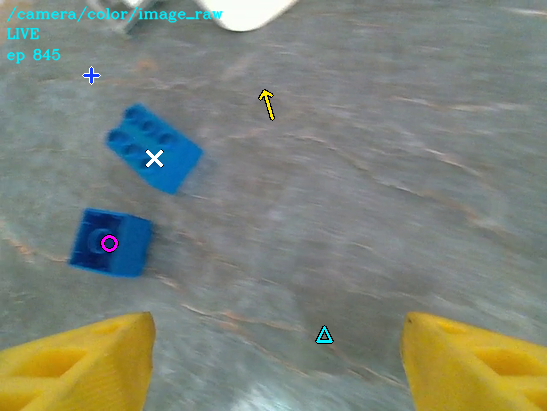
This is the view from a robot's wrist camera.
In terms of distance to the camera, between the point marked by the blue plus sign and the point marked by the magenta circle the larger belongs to the point marked by the blue plus sign.
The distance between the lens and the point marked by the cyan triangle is 14.7 centimetres.
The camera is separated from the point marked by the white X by 17.8 centimetres.
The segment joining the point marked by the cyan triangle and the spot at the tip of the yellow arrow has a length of 13.2 centimetres.
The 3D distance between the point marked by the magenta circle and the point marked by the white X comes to 4.9 centimetres.
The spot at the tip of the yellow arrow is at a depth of 19.1 centimetres.
